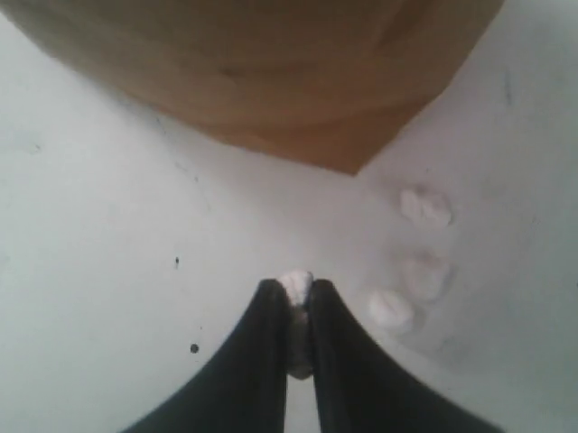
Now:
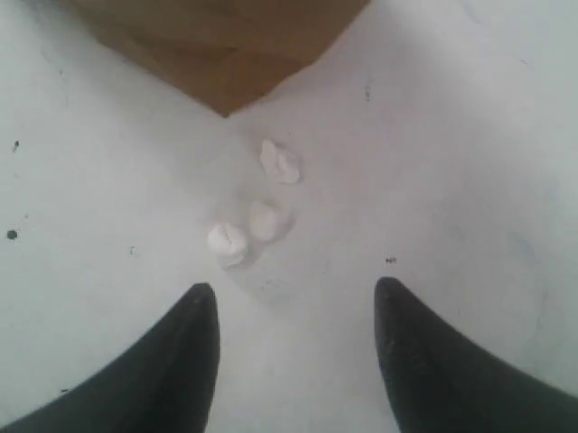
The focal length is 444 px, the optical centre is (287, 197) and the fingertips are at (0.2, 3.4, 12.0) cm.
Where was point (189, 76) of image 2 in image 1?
[309, 151]
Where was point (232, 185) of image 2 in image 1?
[378, 245]
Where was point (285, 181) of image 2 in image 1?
[436, 227]
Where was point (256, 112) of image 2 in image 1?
[384, 158]
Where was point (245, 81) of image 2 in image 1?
[367, 138]
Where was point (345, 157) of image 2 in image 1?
[499, 181]
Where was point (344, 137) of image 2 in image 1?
[492, 159]
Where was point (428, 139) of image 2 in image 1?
out of view
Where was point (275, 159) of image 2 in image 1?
[419, 208]
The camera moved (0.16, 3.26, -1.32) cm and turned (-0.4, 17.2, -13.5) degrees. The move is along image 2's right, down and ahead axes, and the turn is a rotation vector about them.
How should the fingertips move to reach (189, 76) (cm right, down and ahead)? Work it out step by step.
Match in image 1: (309, 151)
Lens distortion: small
Without the rotation = (309, 151) rotated by (0.4, -17.2, 13.5) degrees = (186, 137)
Disparity in y = 137 − 76 = 61 px
Pixels from centre = 137 − 197 = -60 px
Depth = (focal length × move down − pixels from centre × move ahead) / disparity = (444 × 3.26 − (-60) × (-1.32)) / 61 = (1447.44 − 79.2) / 61 = 1368.24 / 61 = 22.4 cm
Right of the camera = (x − centre x) × depth / focal length = (189 − 287) × 22.4 / 444 = -4.9 cm
Down from the camera = (y − centre y) × depth / focal length = (76 − 197) × 22.4 / 444 = -6.1 cm
From the fingertips = (right, down, depth) − fingertips = (-4.9, -6.1, 22.4) − (0.2, 3.4, 12.0) = (-5.1, -9.5, 10.4) cm
Between the fingers? no
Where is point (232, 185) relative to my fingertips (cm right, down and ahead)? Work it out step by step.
Match in image 1: (378, 245)
Lens distortion: small
Without the rotation = (378, 245) rotated by (0.4, -17.2, 13.5) degrees = (231, 245)
Disparity in y = 245 − 185 = 60 px
Pixels from centre = 245 − 197 = 48 px
Depth = (focal length × move down − pixels from centre × move ahead) / disparity = (444 × 3.26 − 48 × (-1.32)) / 60 = (1447.44 − (-63.36)) / 60 = 1510.8 / 60 = 25.2 cm
Right of the camera = (x − centre x) × depth / focal length = (232 − 287) × 25.2 / 444 = -3.1 cm
Down from the camera = (y − centre y) × depth / focal length = (185 − 197) × 25.2 / 444 = -0.7 cm
From the fingertips = (right, down, depth) − fingertips = (-3.1, -0.7, 25.2) − (0.2, 3.4, 12.0) = (-3.3, -4.1, 13.2) cm
Between the fingers? no
